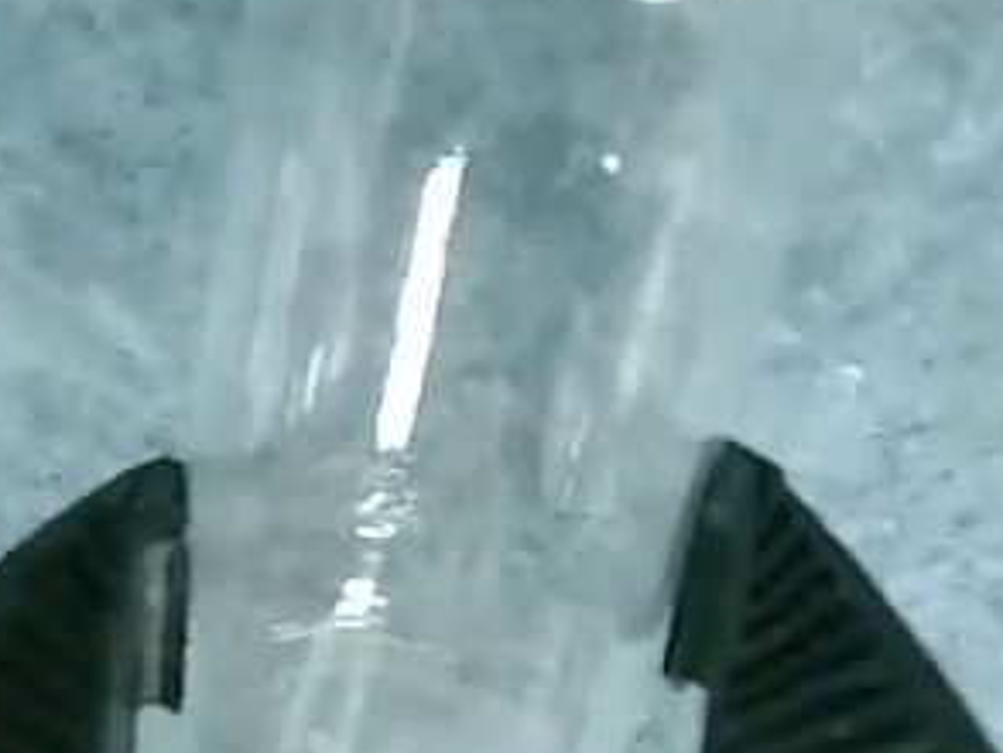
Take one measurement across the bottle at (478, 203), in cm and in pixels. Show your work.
True span ≈ 4.6 cm
Edges: (233, 170), (776, 244)
Span in the image = √((776 - 233)² + (244 - 170)²) = 548 px
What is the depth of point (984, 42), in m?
0.122
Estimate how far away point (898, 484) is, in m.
0.142
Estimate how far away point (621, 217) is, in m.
0.123
